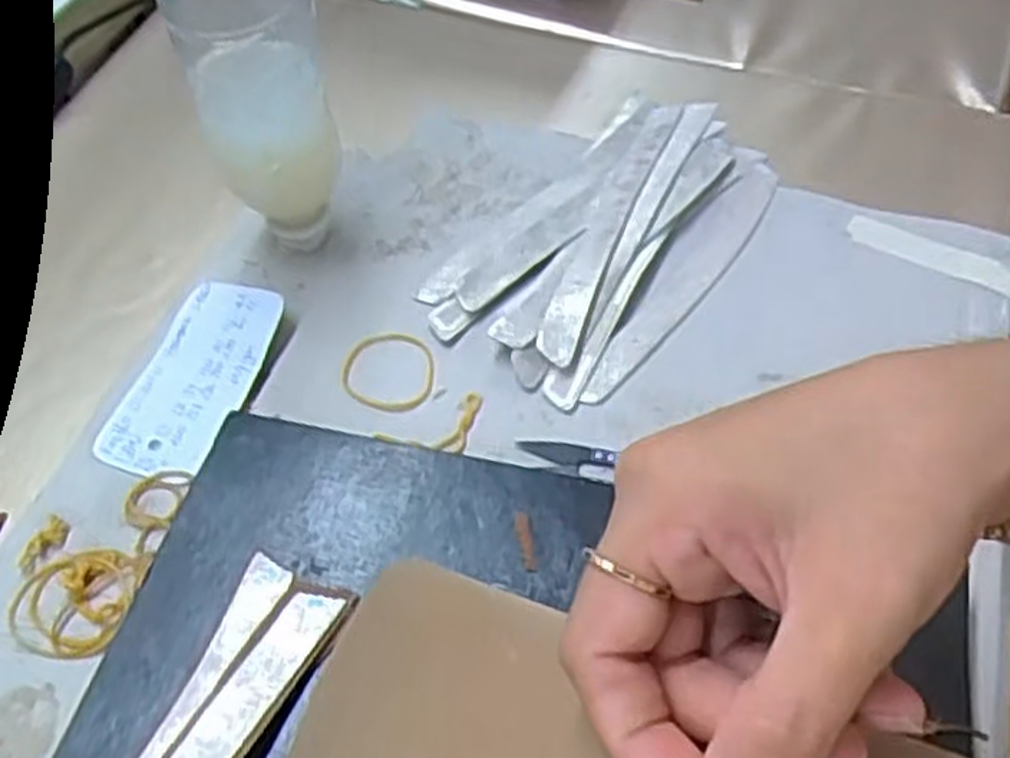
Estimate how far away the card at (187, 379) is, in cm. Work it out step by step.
Edge pixels: (255, 287), (132, 474)
Actual size ≈ 10.2 cm
Size in the image = √((255 − 132)² + (474 − 287)²) = 224 px
Focal length ≈ 1010 px
Distance from the camera = focal length × actual size / size in the image = 1010 × 10.2 / 224 = 46.0 cm
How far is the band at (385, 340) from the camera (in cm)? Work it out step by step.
Edge pixels: (341, 372), (434, 372)
Actual size ≈ 4.4 cm
Size in the image = 434 − 341 = 93 px
Distance from the camera = focal length × actual size / size in the image = 1010 × 4.4 / 93 = 47.8 cm
